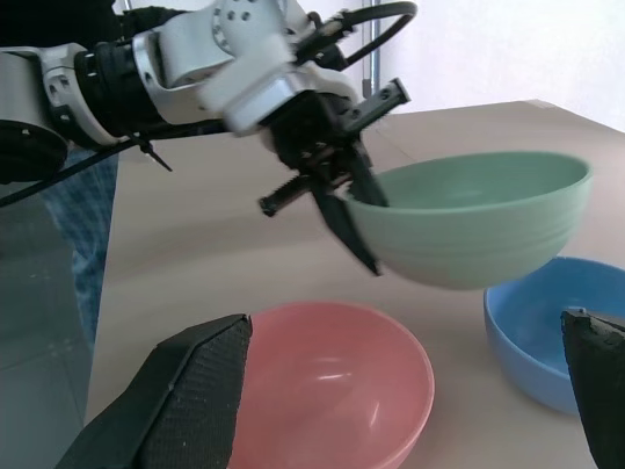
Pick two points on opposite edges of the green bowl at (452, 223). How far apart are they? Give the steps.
Physical size ≈ 11.4 cm
Endpoints: (361, 234), (584, 209)
Size in the image = √((584 − 361)² + (234 − 209)²) = 224 px
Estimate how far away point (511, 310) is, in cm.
33.6
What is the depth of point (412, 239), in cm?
22.4
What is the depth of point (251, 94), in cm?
23.2
